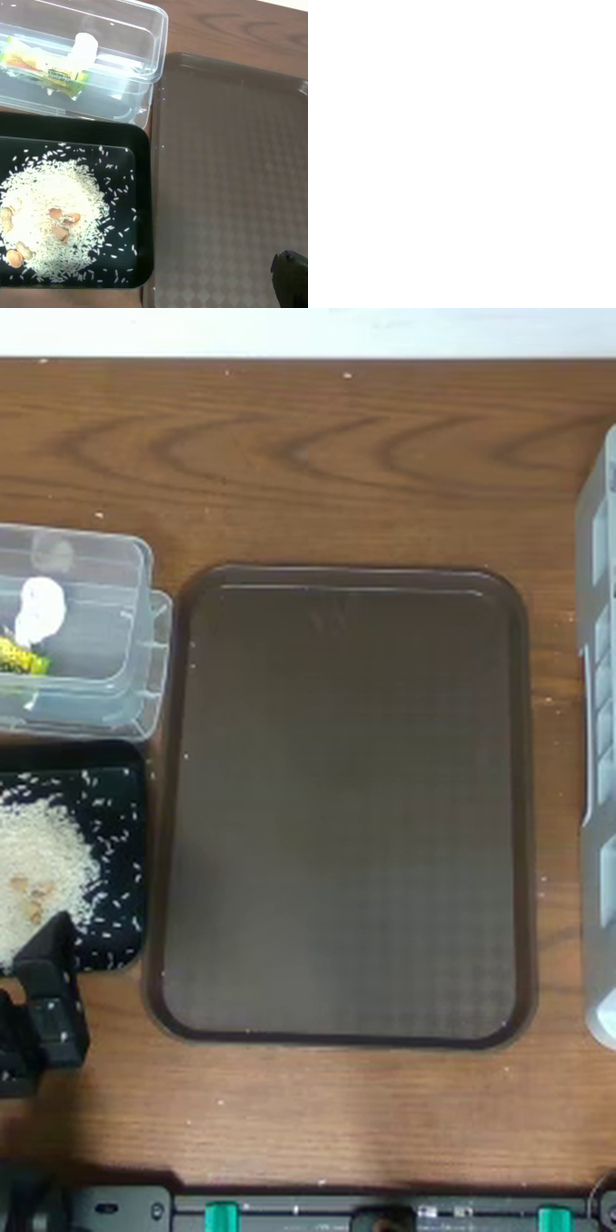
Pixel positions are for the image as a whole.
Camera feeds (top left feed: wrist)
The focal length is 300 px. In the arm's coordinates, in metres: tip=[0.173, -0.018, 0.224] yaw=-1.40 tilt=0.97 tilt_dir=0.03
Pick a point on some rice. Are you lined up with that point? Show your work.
Rice: at (52, 192)
Spot straight below the gripper: (84, 305)
Offset right in the picture ≈ -0.046 m
Offset up in the picture ≈ 0.115 m
Picture right, in the arm's axes = (cos(yaw), sin(yaw)) = (cos(-1.40), sin(-1.40)) = (0.170, -0.985)
Picture up, in the arm's axes = (-sin(yaw), cos(yaw)) = (0.985, 0.170)
Move = offset right × picture right + offset up × picture up = -0.046 × (0.170, -0.985) + 0.115 × (0.985, 0.170) = (0.105, 0.065) m
Target = tip + move = (0.173, -0.018) + (0.105, 0.065) = (0.278, 0.047) m
Length of the move = √(0.105² + 0.065²) = 0.123 m
Lined up (within 0.02 m)? 0.123 ≥ 0.02, so no
